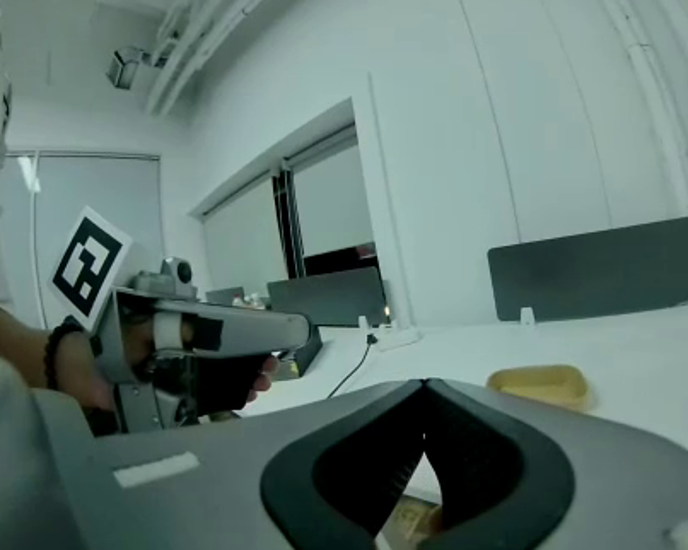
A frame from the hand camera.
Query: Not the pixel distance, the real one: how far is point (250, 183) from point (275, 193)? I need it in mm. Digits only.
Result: 353
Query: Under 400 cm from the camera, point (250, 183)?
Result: yes
